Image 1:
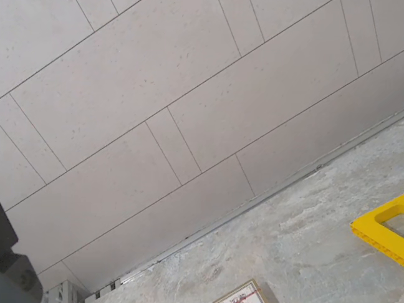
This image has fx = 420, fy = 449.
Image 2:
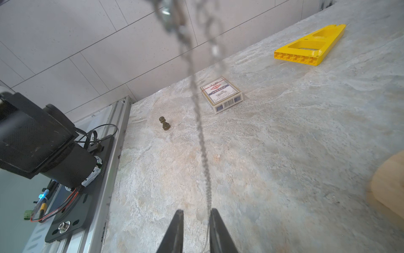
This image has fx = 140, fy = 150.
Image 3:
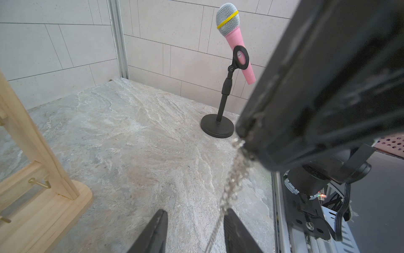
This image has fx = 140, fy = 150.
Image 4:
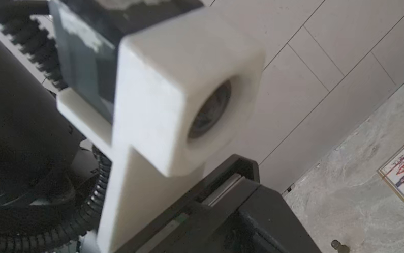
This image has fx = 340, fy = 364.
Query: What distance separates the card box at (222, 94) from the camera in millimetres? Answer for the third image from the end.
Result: 290
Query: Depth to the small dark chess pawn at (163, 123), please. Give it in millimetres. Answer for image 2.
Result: 304
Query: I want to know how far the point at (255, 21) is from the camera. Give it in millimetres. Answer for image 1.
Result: 617
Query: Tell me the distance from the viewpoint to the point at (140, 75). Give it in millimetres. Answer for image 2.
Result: 496
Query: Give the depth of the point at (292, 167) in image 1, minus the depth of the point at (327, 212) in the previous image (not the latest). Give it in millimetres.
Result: 433
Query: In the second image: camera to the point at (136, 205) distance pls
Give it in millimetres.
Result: 209
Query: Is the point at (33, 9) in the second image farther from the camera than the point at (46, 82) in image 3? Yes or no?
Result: no
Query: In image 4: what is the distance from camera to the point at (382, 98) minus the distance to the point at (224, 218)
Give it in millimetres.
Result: 498
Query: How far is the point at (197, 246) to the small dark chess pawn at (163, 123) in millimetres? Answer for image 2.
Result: 214
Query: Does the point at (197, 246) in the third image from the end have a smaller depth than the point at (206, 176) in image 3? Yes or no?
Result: yes
